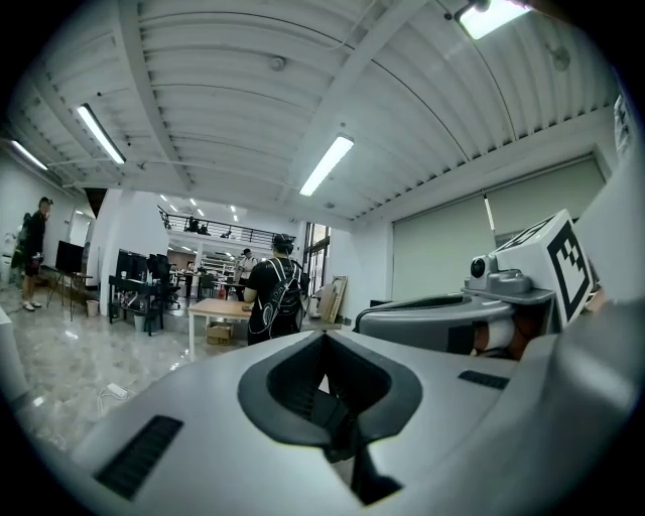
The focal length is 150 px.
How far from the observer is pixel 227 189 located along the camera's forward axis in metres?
2.542

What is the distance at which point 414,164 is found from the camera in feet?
5.524

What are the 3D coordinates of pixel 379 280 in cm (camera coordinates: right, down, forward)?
(109.0, 45.0, 281.1)

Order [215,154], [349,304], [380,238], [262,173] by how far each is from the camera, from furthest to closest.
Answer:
[349,304], [380,238], [262,173], [215,154]

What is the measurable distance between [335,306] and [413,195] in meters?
3.050

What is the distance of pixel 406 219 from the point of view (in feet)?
8.761

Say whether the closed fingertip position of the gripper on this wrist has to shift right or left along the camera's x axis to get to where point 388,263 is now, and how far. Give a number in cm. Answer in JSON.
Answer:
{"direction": "right", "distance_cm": 123.9}

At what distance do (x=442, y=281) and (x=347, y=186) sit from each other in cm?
215.8

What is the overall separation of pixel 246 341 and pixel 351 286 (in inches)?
100.10

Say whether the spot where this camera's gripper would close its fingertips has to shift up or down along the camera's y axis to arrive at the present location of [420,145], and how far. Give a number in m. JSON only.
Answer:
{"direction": "up", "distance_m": 1.362}

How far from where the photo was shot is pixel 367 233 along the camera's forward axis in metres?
3.319

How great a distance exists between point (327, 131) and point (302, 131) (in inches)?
10.62

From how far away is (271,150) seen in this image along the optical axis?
66.70 inches

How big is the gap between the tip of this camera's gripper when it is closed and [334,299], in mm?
3974

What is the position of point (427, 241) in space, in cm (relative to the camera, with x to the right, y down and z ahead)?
(175.9, -26.9, 225.0)

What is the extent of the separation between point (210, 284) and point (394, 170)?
16.863 feet

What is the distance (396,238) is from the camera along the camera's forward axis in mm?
2821

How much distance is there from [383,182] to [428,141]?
963 mm

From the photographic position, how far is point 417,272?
7.659 feet

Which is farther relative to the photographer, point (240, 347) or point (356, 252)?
point (356, 252)

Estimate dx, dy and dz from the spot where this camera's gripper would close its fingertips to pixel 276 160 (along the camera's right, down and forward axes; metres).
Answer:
(-0.656, -1.414, 1.769)

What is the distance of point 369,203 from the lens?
2.869m

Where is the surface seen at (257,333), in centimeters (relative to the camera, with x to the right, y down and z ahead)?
(-52.9, 61.5, 110.4)

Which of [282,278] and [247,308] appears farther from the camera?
[247,308]

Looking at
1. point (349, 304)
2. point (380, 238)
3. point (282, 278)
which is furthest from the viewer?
point (349, 304)

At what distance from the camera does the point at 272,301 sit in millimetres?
1112
